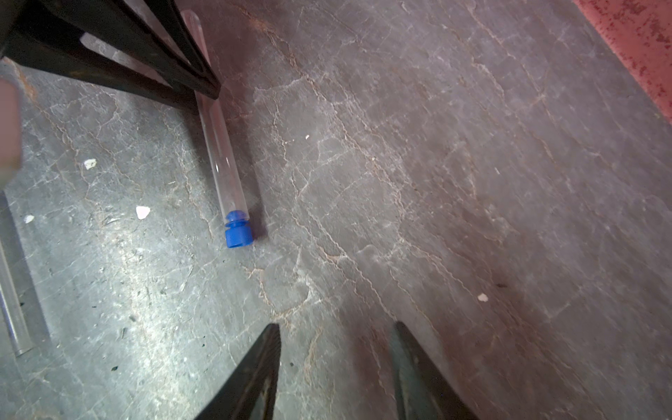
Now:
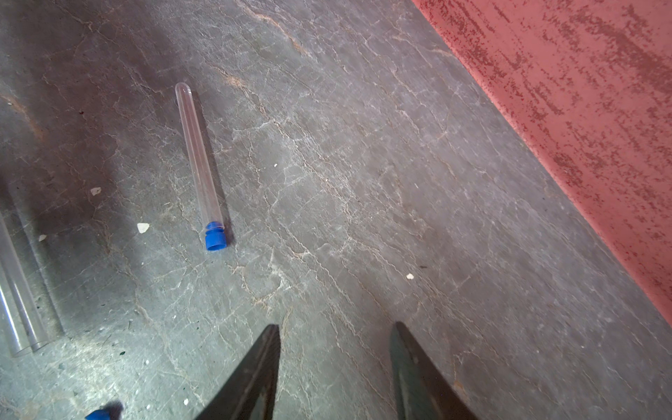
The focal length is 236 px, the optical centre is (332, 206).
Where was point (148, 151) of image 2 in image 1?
[152, 115]
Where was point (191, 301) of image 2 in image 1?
[197, 310]
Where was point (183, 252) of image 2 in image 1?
[189, 247]
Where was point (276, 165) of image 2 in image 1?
[308, 137]
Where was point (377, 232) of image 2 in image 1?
[439, 234]
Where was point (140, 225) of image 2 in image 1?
[139, 209]
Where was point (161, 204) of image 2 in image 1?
[164, 184]
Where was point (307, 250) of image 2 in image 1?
[344, 253]
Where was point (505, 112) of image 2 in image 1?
[631, 68]
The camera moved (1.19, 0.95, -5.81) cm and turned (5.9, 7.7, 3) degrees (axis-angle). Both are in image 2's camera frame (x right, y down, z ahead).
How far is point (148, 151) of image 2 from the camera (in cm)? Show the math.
Same point in image 1: (152, 115)
Lens distortion: small
Without the rotation = (152, 115) rotated by (-5.9, -7.7, -3) degrees = (99, 144)
Parallax in x = 99 - 148 = -49 px
Pixels from centre = 99 - 332 = -233 px
Depth = (focal length * move right - pixels from centre * move ahead) / parallax = (236 * 1.19 - (-233) * (-5.81)) / (-49) = (280.84 - 1353.73) / (-49) = -1072.89 / (-49) = 21.9 cm
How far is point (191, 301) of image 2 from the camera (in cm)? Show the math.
Same point in image 1: (197, 310)
Lens distortion: small
Without the rotation = (197, 310) rotated by (-5.9, -7.7, -3) degrees = (149, 362)
Parallax in y = 362 - 301 = 61 px
Pixels from centre = 362 - 206 = 156 px
Depth = (focal length * move down - pixels from centre * move ahead) / parallax = (236 * 0.95 - 156 * (-5.81)) / 61 = (224.2 - (-906.36)) / 61 = 1130.56 / 61 = 18.5 cm
